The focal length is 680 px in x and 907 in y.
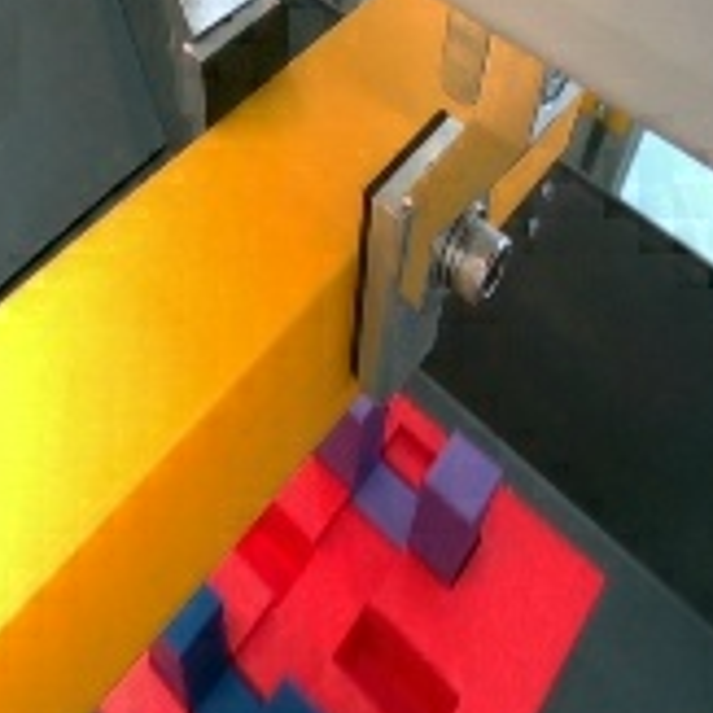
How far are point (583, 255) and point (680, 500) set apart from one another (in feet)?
0.423

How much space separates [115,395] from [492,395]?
1.331ft

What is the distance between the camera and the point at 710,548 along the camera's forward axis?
0.429 meters

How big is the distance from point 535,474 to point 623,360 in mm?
100

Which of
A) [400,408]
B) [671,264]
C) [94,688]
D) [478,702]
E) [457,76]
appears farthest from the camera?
[400,408]

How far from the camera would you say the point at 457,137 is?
0.119 meters

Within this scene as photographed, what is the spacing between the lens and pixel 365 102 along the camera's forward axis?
147 millimetres

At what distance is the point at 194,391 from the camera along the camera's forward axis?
0.108 m

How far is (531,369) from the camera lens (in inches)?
18.08

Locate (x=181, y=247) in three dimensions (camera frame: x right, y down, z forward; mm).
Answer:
(-32, -15, 124)

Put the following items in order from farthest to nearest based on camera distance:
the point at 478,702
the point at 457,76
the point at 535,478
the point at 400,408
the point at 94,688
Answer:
1. the point at 535,478
2. the point at 400,408
3. the point at 478,702
4. the point at 457,76
5. the point at 94,688

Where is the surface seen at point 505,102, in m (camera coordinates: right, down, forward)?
(0.023, -0.030, 0.113)

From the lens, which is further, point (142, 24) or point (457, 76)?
point (142, 24)

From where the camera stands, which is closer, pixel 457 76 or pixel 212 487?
pixel 212 487

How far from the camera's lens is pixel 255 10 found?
142 mm

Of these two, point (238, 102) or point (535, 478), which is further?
point (535, 478)

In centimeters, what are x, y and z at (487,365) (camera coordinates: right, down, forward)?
(8.8, 0.5, 48.1)

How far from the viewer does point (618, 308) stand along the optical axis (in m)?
0.405

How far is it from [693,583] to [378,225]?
40.9 cm

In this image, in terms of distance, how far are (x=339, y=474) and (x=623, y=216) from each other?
18.7 cm

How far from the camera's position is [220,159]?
13.6 centimetres

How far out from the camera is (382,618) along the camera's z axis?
1.235 feet

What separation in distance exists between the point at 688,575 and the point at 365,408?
23.1cm
